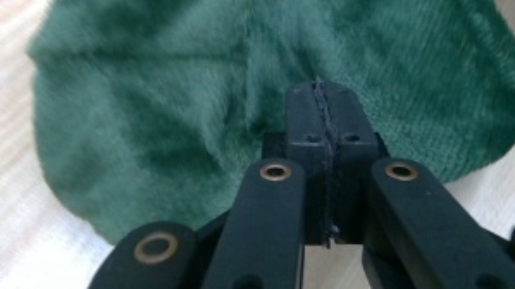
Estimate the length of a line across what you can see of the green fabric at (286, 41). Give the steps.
Actual size ≈ 14.5 cm
Opposite edges: (35, 88), (492, 4)
Size in pixels = √((492 - 35)² + (88 - 4)²) = 465 px
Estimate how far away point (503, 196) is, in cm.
15.7
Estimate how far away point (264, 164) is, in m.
0.074
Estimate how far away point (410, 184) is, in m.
0.067
